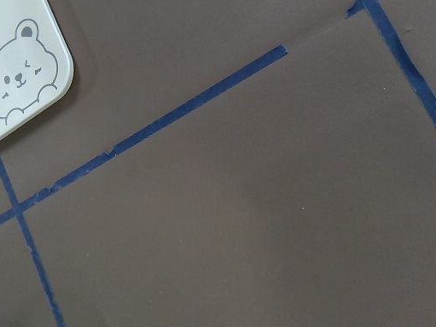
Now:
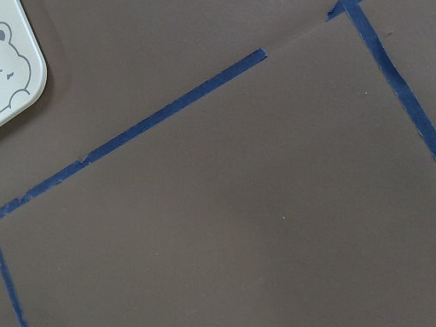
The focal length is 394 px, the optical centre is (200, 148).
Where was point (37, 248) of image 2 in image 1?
[66, 235]
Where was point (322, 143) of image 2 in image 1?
[340, 136]
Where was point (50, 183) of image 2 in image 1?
[78, 174]
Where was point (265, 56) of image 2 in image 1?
[286, 53]
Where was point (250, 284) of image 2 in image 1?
[270, 271]
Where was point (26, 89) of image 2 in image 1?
[53, 84]
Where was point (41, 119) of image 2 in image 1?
[68, 112]
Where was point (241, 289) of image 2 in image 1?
[261, 275]
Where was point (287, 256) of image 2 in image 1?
[305, 245]
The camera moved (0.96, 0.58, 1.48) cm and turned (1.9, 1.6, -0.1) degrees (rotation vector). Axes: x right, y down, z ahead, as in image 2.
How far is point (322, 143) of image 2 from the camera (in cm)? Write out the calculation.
In image 1: (340, 136)
Lens distortion: small
Corrected for the turn = (340, 136) rotated by (-1.9, -1.6, 0.1) degrees = (328, 149)
Disparity in x = 328 − 322 = 6 px, too small to triangulate
Estimated depth ≈ 30.2 cm
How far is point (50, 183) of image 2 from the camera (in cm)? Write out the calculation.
In image 1: (78, 174)
Lens distortion: small
Corrected for the turn = (78, 174) rotated by (-1.9, -1.6, 0.1) degrees = (65, 187)
Disparity in x = 65 − 50 = 15 px
Pixels from centre = 65 − 200 = -135 px
Depth = (focal length × move right − pixels from centre × move ahead) ÷ disparity = (394 × 0.96 − (-135) × 1.48) ÷ 15 = (378.24 − (-199.8)) ÷ 15 = 578.04 ÷ 15 = 38.5 cm
